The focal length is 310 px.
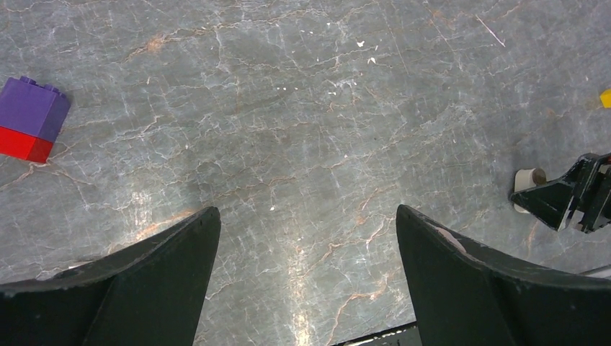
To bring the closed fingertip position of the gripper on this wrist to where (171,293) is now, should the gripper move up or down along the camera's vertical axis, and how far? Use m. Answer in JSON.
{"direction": "down", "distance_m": 0.019}

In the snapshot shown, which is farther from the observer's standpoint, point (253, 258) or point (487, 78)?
point (487, 78)

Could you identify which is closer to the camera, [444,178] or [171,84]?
[171,84]

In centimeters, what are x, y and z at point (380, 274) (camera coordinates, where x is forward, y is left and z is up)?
(37.3, -8.4, -12.0)

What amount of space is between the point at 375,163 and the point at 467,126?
0.534 feet

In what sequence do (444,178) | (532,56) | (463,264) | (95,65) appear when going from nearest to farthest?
(463,264) < (95,65) < (444,178) < (532,56)

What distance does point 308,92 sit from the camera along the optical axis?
354 mm

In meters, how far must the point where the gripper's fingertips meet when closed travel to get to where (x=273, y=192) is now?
0.188

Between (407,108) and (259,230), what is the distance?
0.788 ft

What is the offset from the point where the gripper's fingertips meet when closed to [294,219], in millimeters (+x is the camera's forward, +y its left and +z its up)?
(190, 16, -31)

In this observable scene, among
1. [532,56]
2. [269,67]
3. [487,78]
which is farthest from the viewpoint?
[532,56]

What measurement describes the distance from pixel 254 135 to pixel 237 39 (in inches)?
4.11

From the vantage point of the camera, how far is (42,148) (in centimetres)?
25.2

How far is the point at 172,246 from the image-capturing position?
9.7 centimetres

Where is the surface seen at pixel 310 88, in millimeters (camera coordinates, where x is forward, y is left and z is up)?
(356, 0, 98)

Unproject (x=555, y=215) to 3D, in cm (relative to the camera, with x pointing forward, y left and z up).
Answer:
(39.2, -31.1, -5.2)

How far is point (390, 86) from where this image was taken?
0.394 m

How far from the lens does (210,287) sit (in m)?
0.306

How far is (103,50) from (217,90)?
10.6 centimetres

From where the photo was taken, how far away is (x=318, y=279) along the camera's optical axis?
345mm

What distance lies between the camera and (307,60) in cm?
35.6

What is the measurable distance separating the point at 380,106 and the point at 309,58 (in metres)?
0.105

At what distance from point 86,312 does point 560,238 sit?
62.0 centimetres

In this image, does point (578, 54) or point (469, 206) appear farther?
point (578, 54)

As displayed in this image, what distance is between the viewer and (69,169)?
271 mm

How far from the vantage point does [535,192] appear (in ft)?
1.350

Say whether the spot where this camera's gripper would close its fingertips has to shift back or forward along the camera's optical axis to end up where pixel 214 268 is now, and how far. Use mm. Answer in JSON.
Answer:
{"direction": "forward", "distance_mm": 158}
